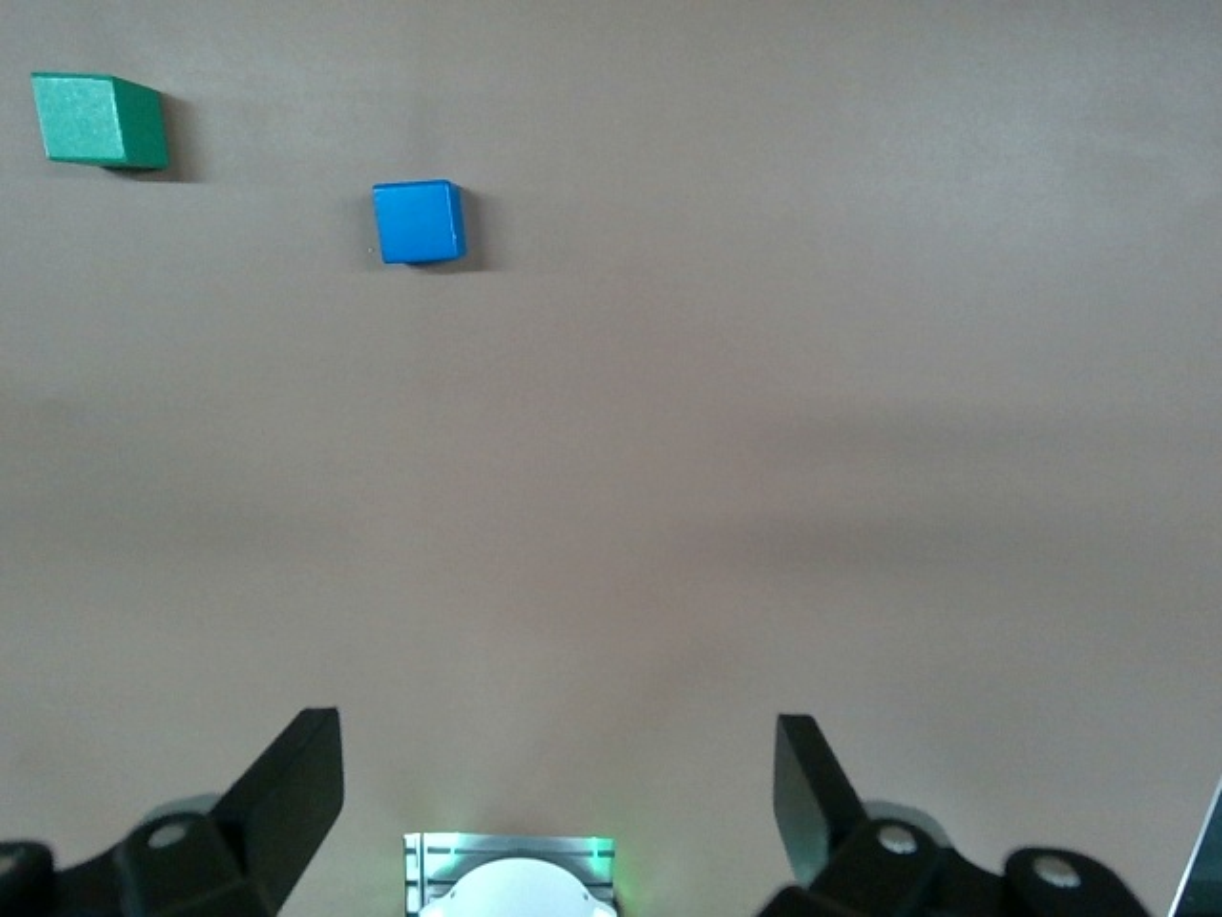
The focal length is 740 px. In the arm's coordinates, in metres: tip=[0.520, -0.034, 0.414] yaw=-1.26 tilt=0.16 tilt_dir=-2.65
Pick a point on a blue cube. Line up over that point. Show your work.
Blue cube: pixel (417, 214)
Going straight down, the gripper lands at: (580, 393)
Error right in the image ~ -0.103 m
Error up in the image ~ 0.129 m
Image right, in the arm's axes = (cos(yaw), sin(yaw)) = (cos(-1.26), sin(-1.26)) = (0.306, -0.952)
Image up, in the arm's axes = (-sin(yaw), cos(yaw)) = (0.952, 0.306)
Move = error right * image right + error up * image up = -0.103 * (0.306, -0.952) + 0.129 * (0.952, 0.306) = (0.091, 0.138) m
Goal = tip + move = (0.520, -0.034) + (0.091, 0.138) = (0.611, 0.104) m
Distance to move = sqrt(0.091**2 + 0.138**2) = 0.165 m
Lined up before moving (within 0.02 m)? 0.165 >= 0.02, so no
